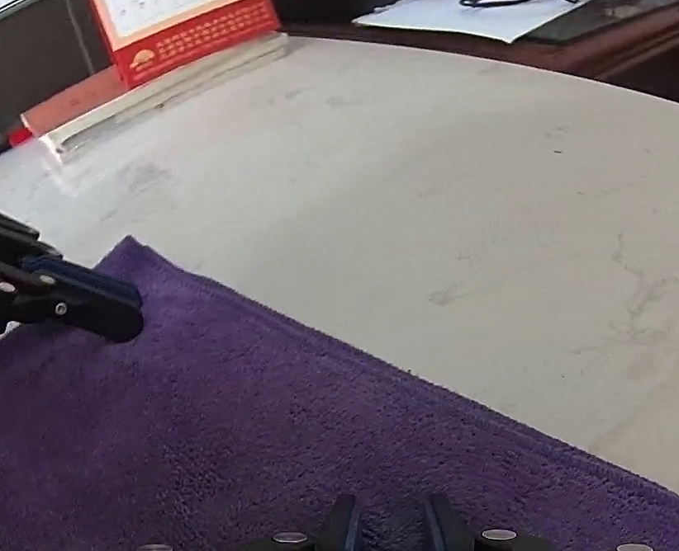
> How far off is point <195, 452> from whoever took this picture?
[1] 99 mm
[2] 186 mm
2
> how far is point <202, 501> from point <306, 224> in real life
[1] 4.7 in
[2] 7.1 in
2
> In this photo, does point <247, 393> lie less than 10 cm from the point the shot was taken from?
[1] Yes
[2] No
2
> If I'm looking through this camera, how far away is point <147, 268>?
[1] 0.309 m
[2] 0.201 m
1
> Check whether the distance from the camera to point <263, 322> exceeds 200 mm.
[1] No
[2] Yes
2
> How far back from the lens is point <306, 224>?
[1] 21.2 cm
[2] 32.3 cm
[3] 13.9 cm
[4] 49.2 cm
2
